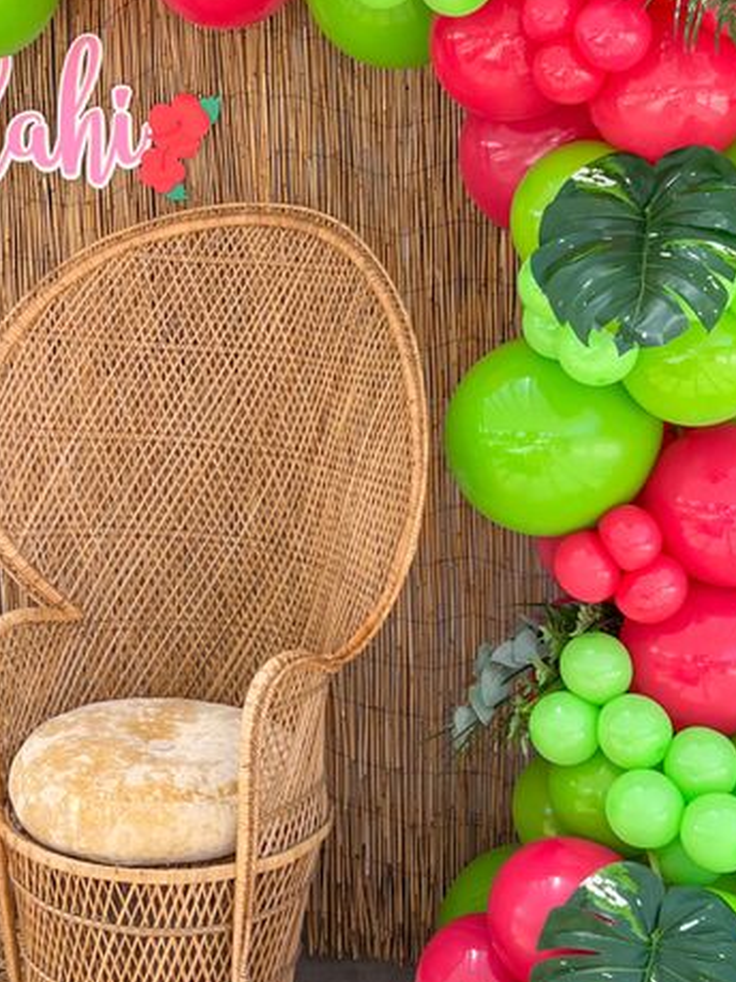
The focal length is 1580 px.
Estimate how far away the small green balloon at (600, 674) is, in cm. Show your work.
Endpoints: (596, 632), (597, 707)
Real span ≈ 9.9 cm
Span in pixels = √((597 − 596)² + (707 − 632)²) = 75 px
Depth = focal length × real span / span in pixels = 1580 × 9.9 / 75 = 208.6 cm
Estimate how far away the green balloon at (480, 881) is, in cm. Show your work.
Endpoints: (514, 844), (437, 929)
Real span ≈ 17.6 cm
Span in pixels = √((514 − 437)² + (929 − 844)²) = 115 px
Depth = focal length × real span / span in pixels = 1580 × 17.6 / 115 = 241.8 cm
